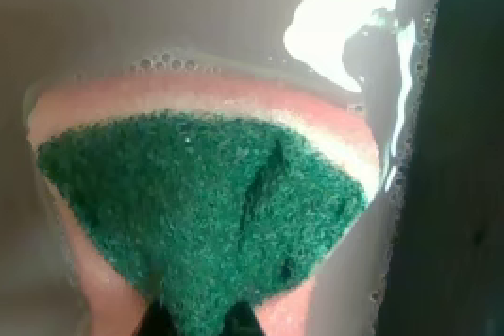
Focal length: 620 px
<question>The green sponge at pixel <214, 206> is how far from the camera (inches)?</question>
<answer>3.6 inches.</answer>
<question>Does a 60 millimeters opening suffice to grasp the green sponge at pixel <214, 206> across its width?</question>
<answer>Yep.</answer>
